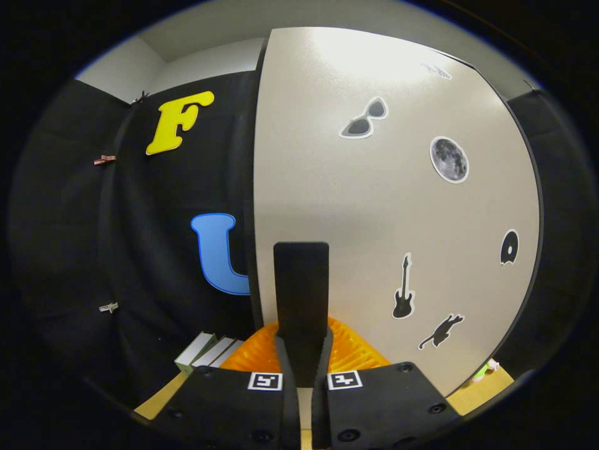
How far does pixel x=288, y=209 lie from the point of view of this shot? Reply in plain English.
Its depth is about 13.6 centimetres.
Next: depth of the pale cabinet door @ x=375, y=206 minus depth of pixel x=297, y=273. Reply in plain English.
It's 2.3 centimetres farther away.
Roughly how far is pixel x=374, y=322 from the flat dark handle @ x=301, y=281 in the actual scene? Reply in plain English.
Straight line: 8.1 centimetres.
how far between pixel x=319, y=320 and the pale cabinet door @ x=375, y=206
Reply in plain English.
About 9.3 centimetres.
